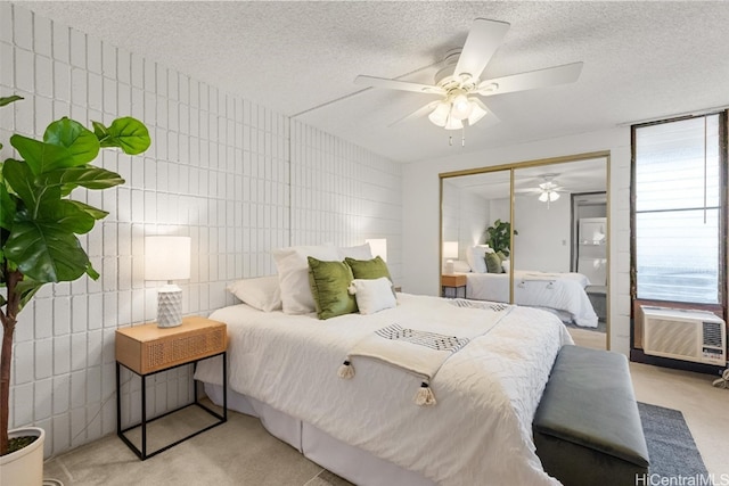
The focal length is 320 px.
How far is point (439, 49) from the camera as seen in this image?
2016 millimetres

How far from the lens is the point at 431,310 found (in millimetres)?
2527

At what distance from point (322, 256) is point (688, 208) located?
3.54 m

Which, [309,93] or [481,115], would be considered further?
[309,93]

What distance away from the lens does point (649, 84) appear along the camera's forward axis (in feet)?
8.16

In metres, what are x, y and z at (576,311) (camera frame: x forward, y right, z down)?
(3.60, 2.37, 0.76)

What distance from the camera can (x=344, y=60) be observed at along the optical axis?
2176mm

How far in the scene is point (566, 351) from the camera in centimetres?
220

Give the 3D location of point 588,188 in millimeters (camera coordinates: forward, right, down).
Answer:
(3607, 2504, -612)

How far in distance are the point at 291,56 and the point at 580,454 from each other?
261 centimetres

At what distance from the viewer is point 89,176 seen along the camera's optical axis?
1.23m

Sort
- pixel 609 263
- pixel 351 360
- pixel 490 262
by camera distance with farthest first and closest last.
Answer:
pixel 490 262 > pixel 609 263 > pixel 351 360

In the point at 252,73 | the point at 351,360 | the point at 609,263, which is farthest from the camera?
the point at 609,263

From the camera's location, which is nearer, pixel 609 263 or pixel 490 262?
pixel 609 263

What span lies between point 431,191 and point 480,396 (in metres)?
3.73

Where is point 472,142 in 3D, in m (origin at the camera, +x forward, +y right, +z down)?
(3.95, 1.32, -1.23)

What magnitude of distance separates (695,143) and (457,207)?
7.87 feet

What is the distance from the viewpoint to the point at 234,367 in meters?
2.18

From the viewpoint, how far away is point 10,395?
167 cm

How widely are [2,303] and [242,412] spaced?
1525mm

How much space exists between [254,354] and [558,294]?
3384mm

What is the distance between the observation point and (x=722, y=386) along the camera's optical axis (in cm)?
273

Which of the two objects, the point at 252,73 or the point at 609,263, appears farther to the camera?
the point at 609,263
